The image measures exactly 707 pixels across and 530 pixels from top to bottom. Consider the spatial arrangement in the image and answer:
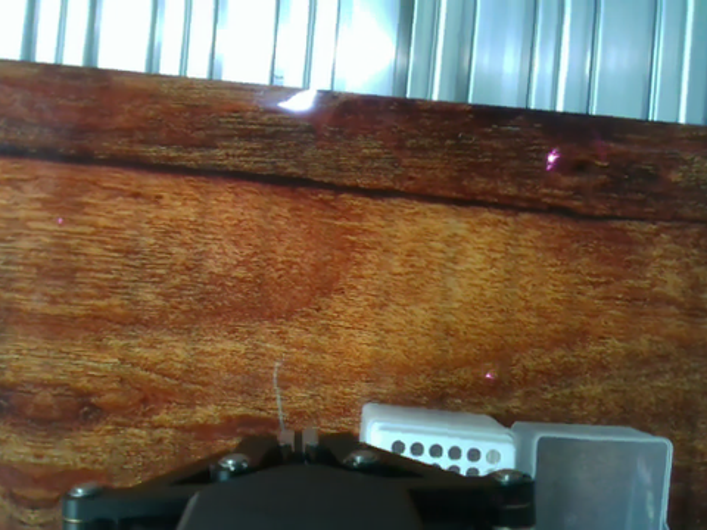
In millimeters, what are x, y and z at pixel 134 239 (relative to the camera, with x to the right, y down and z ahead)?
(-140, -17, 419)

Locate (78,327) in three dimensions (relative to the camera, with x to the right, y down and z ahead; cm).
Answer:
(-17.6, 4.0, 41.7)

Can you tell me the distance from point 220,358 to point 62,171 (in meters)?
0.157

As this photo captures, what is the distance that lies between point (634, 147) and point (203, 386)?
31.6 centimetres

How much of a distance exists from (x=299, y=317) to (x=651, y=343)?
226 millimetres

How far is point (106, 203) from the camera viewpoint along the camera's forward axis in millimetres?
418

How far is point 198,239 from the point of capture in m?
0.422

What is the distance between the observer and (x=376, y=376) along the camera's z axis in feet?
1.409

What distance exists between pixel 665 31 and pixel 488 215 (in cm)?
16.6

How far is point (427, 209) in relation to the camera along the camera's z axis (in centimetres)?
43.2

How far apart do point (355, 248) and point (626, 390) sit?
0.643 ft

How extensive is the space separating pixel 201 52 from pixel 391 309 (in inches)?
8.14

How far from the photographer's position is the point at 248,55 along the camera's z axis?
0.426 metres

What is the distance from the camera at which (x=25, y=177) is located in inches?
16.31

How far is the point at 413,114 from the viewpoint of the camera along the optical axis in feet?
1.417

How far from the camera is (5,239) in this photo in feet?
1.356

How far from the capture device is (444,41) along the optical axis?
1.430 feet

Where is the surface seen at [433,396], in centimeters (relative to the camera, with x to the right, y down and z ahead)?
(5.1, 8.5, 43.2)
